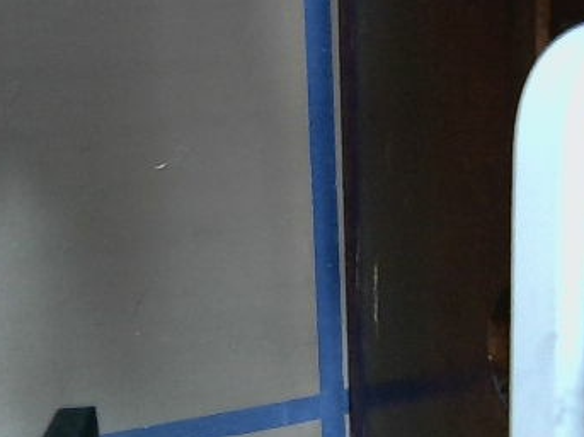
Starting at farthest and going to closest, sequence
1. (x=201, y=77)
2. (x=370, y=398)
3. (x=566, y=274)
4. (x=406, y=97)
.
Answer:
(x=370, y=398) > (x=201, y=77) > (x=406, y=97) > (x=566, y=274)

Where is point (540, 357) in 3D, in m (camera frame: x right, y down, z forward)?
(0.040, 0.023, 0.132)

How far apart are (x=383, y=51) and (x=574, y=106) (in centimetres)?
13.5

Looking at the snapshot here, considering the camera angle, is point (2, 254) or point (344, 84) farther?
point (344, 84)

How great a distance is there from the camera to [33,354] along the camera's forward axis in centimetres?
26.5

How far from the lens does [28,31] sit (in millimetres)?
246

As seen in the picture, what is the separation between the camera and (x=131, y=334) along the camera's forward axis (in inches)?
10.85

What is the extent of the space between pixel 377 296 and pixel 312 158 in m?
0.054

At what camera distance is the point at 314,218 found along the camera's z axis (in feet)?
0.953

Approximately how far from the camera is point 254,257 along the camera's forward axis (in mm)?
286

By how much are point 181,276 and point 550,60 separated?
0.585ft

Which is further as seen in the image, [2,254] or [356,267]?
[356,267]

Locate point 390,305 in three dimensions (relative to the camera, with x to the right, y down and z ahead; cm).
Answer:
(3.3, 2.9, 26.5)

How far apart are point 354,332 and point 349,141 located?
0.231 feet

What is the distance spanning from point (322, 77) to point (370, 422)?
0.126 m

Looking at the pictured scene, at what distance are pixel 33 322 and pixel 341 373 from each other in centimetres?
11.6

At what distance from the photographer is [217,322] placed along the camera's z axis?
285 millimetres

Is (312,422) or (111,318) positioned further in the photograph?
(312,422)

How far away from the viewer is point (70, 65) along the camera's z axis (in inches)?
9.95

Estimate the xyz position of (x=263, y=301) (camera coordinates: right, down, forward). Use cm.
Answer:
(-1.1, 3.0, 29.0)

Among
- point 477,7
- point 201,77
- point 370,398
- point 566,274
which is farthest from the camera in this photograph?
point 370,398

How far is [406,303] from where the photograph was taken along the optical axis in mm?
254

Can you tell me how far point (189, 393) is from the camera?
28.7 cm
